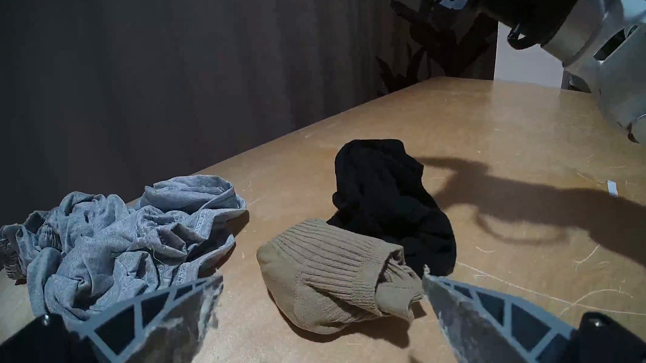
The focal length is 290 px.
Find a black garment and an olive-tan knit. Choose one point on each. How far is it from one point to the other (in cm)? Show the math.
Black garment: at (380, 199), depth ≈ 22.2 cm
Olive-tan knit: at (332, 278), depth ≈ 17.0 cm
Offset in the image plane ≈ 5.9 cm
Depth offset = 22.2 - 17.0 = 5.2 cm
Straight-line distance = √(offset in the image plane² + depth offset²) = √(5.9² + 5.2²) = 7.9 cm
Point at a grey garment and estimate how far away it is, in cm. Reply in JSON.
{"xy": [96, 251], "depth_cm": 19.8}
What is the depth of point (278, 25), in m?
1.010
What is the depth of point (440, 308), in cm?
9.7
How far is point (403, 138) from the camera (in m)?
0.481
